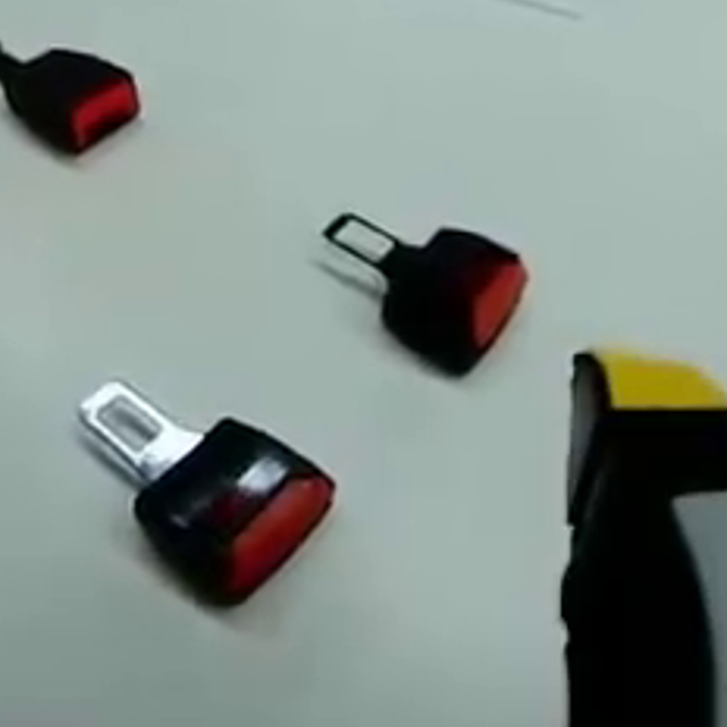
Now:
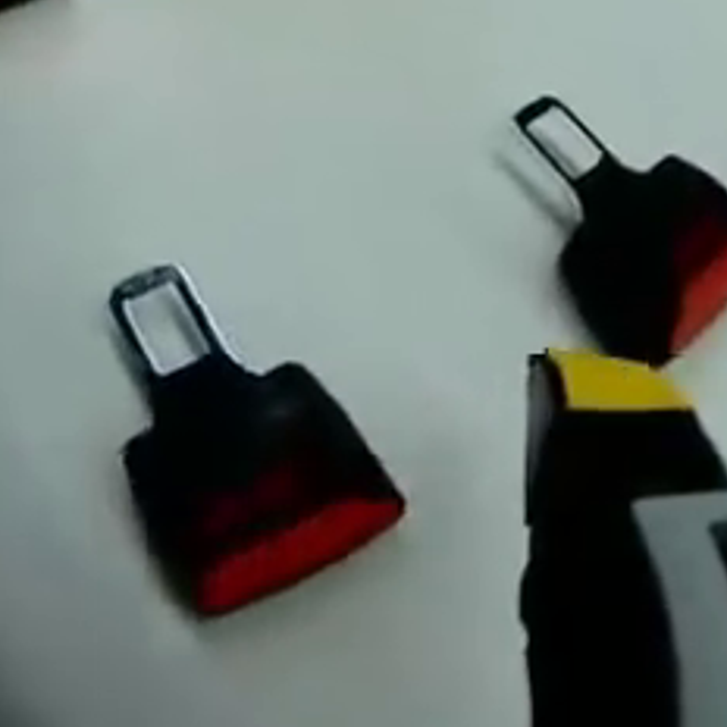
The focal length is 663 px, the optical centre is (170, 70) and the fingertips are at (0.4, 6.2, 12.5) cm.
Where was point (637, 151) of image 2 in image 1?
[417, 234]
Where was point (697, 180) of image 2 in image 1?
[467, 239]
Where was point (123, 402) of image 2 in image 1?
[111, 490]
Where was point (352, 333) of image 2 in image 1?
[253, 395]
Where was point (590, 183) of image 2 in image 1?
[389, 262]
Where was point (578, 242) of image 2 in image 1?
[389, 304]
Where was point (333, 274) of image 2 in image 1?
[226, 362]
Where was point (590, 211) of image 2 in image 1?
[393, 281]
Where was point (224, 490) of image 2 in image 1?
[216, 497]
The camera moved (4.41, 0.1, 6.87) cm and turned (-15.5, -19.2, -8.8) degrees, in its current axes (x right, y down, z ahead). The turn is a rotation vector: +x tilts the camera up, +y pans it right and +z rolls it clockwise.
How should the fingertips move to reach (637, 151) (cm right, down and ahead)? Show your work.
Same point in image 1: (417, 234)
Lens distortion: too large to triangulate
Depth ~ 17.3 cm
Right of the camera ~ 15.0 cm
Down from the camera ~ 2.6 cm
Offset = (right, down, depth) - fingertips = (15.0, 2.6, 17.3) - (0.4, 6.2, 12.5) = (14.6, -3.6, 4.8) cm
Would the fingertips close on that exact spot? no
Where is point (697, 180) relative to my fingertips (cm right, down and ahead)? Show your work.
Same point in image 1: (467, 239)
Lens distortion: too large to triangulate
Depth ~ 13.3 cm
Right of the camera ~ 14.0 cm
Down from the camera ~ 2.9 cm
Offset = (right, down, depth) - fingertips = (14.0, 2.9, 13.3) - (0.4, 6.2, 12.5) = (13.6, -3.3, 0.8) cm
Would the fingertips close on that exact spot? no
